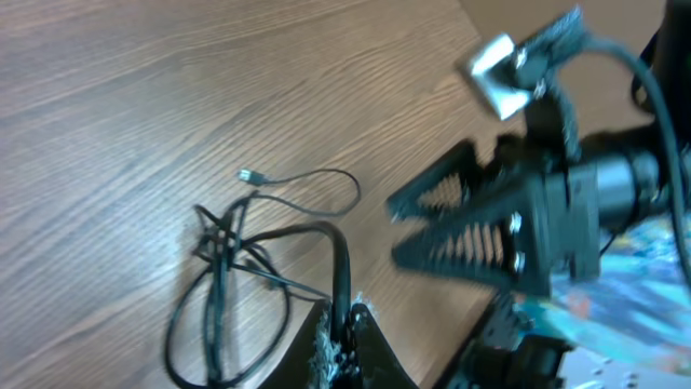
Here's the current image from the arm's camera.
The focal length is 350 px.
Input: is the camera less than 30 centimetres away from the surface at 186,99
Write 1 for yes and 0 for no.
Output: 0
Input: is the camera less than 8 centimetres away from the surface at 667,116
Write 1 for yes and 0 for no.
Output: 0
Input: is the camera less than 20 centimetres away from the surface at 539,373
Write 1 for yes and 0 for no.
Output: 0
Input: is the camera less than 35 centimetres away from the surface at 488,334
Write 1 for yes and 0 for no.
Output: 0
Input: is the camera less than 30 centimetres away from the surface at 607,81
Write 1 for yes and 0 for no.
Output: 0
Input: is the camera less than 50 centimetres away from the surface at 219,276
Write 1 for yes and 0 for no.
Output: 1
